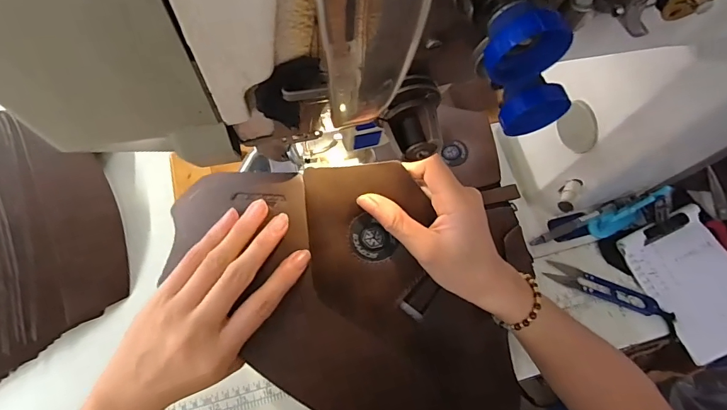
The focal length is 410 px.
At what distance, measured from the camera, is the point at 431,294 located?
331 mm

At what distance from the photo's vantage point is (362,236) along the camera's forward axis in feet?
1.016

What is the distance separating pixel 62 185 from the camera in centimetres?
41.5

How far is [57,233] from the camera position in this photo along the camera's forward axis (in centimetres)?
40.5

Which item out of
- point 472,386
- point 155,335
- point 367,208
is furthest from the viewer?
point 472,386

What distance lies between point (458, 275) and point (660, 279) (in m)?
0.299

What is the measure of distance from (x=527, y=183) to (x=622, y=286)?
5.85 inches

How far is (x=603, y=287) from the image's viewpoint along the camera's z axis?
449mm

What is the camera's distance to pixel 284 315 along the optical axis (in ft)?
0.906

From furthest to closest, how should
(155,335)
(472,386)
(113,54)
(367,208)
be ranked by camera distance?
(472,386) > (367,208) > (155,335) > (113,54)

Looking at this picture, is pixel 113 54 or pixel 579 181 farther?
pixel 579 181

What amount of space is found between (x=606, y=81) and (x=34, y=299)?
0.544 m

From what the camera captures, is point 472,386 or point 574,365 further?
point 472,386

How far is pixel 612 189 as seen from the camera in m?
0.472

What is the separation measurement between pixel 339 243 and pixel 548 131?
9.83 inches

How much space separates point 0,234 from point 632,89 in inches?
22.45

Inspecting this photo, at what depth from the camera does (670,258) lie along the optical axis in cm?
45.0

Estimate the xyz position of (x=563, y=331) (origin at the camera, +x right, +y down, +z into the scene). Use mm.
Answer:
(164, 103, 337)

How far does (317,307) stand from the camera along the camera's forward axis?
0.925 feet

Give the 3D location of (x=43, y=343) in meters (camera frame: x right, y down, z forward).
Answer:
(-0.307, 0.132, 0.394)

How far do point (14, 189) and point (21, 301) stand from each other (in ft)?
0.362

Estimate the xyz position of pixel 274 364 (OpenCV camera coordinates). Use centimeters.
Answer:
(-5.9, 10.6, 27.4)
